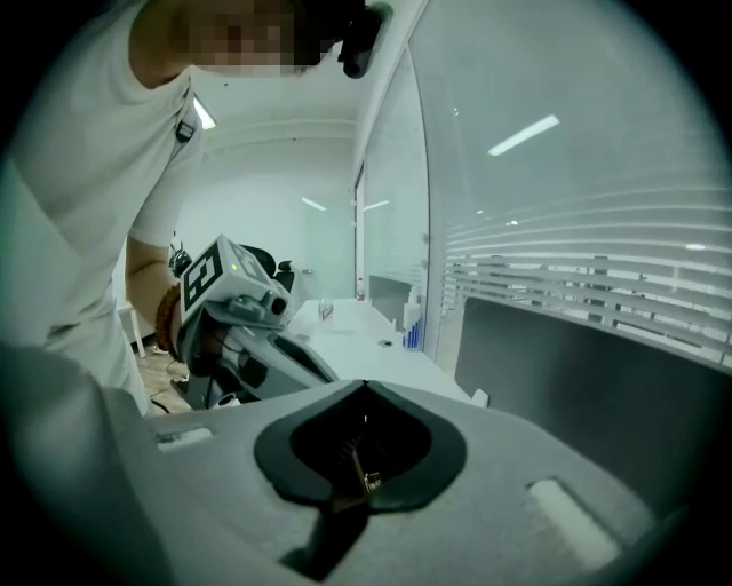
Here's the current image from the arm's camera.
**Let me know the depth of the surface at (278,195). A rough figure will do. Spell it out.**
Two thousand one hundred two millimetres

**Work out how far the surface at (248,297) is from the camera's viewpoint. A rough figure will do. Spell it out.**
One hundred twenty-nine millimetres

**What's the depth to the surface at (352,189)? A rough figure will do. Spell it out.**
Two thousand two hundred sixty-four millimetres

